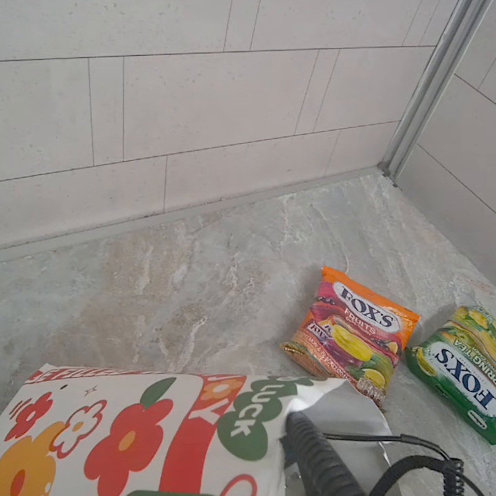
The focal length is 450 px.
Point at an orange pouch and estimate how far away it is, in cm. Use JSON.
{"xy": [350, 339], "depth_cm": 54.4}
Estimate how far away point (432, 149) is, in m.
0.796
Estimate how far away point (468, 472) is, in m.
0.489
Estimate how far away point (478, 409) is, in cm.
52.6
